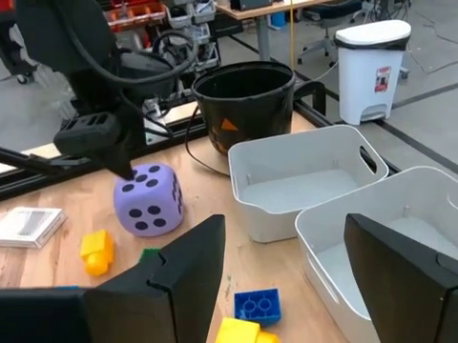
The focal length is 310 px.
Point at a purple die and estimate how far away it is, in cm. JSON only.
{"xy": [148, 196], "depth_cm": 40.2}
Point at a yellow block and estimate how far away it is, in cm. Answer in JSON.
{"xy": [96, 253], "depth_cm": 39.5}
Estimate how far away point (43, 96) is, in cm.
326.5
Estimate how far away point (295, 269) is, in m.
0.377
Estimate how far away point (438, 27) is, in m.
3.752
